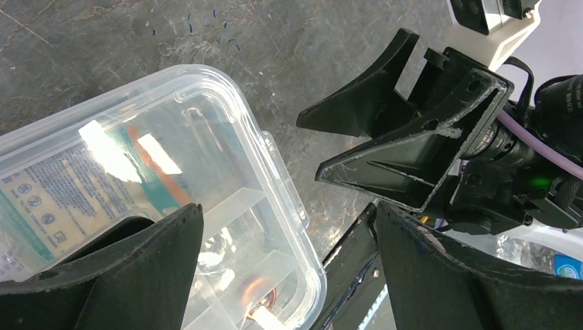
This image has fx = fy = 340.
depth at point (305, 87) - 36 cm
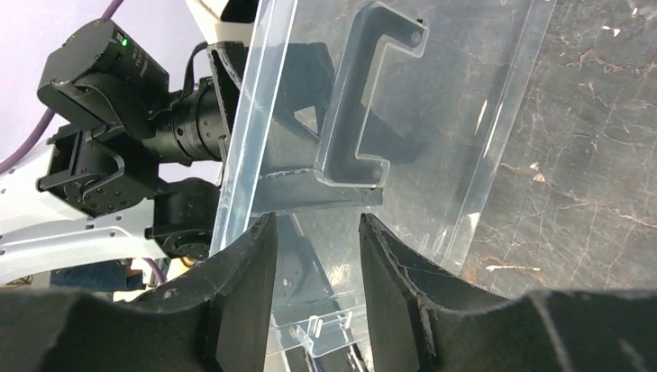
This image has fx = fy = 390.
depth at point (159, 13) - 58 cm
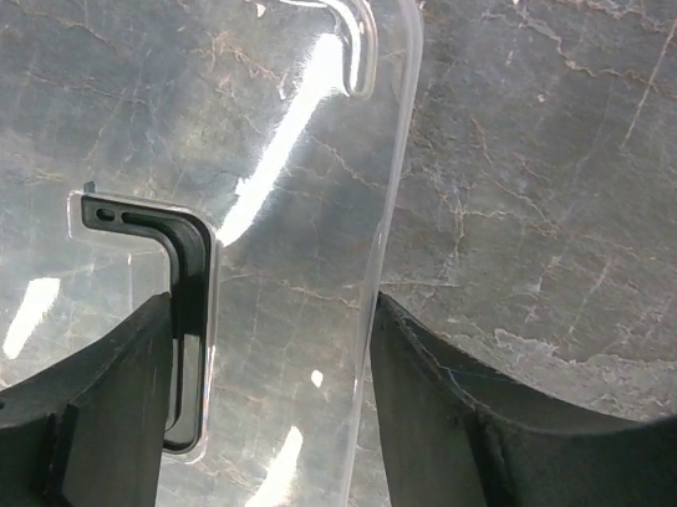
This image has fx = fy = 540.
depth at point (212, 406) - 20 cm
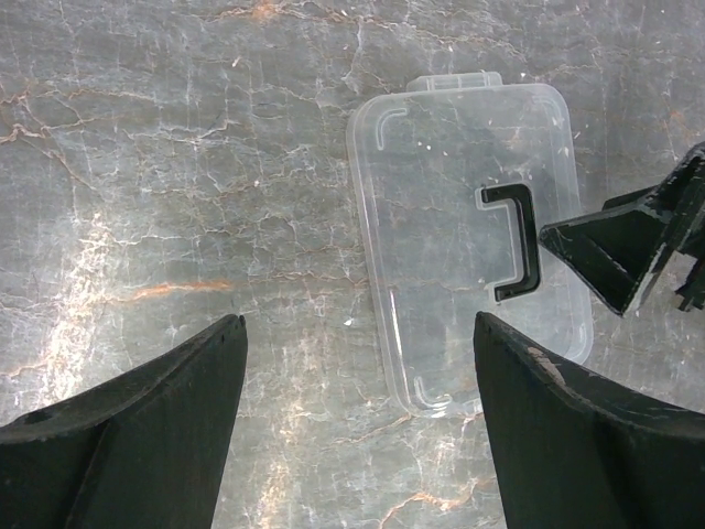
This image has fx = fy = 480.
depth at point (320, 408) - 31 cm
